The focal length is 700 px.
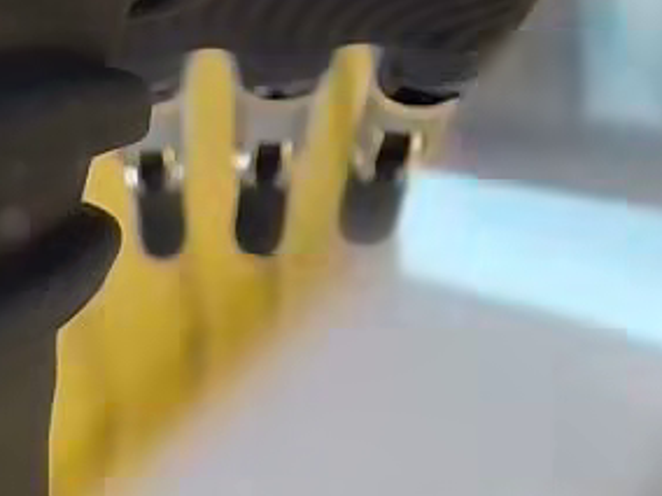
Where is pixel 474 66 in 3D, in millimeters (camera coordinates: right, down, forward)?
(20, -26, 116)

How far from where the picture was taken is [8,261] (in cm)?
6.1

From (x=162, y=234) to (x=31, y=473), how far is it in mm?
107

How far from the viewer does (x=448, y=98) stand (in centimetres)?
14.3

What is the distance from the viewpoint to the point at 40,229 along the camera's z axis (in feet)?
0.209

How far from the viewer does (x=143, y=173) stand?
0.522 ft

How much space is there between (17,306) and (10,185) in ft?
0.039

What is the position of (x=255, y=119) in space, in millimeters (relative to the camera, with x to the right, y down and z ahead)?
(-18, -29, 167)

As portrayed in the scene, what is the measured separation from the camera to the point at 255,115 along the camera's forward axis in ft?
0.537

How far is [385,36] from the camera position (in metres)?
0.098

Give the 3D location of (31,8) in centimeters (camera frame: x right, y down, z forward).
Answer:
(-2.4, -2.0, 5.5)

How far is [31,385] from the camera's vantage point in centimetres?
7.1

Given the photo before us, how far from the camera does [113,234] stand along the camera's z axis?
76 mm

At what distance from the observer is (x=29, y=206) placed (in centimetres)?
6.0
